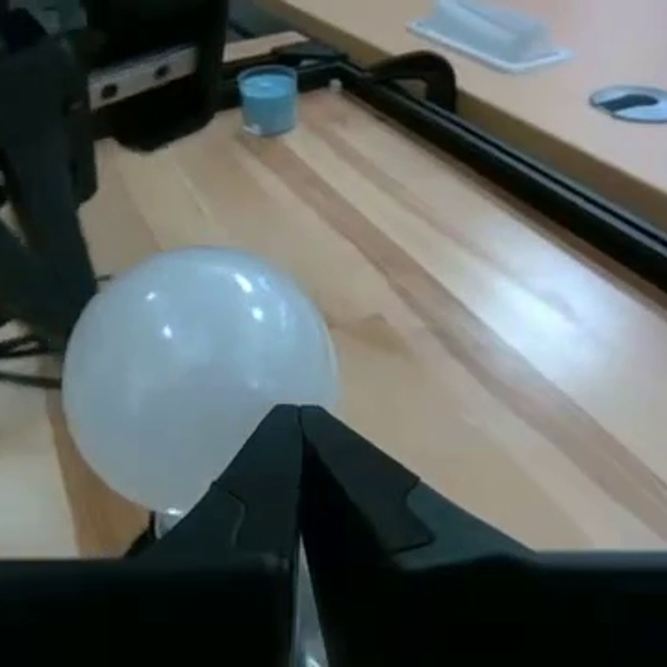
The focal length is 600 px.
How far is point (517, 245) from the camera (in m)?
0.376
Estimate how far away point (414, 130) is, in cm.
49.9
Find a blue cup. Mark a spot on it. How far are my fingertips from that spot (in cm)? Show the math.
Where the fingertips would meet: at (307, 431), depth ≈ 10.9 cm
Blue cup: at (267, 84), depth ≈ 50.8 cm
Ahead = object depth − fingertip depth = 50.8 − 10.9 = 39.9 cm
Right of the fingertips ≈ 0.5 cm
Down from the fingertips ≈ -22.5 cm
Total distance = √(ahead² + right² + down²) = √(39.9² + 0.5² + (-22.5)²) = 45.8 cm
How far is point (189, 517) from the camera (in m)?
0.066
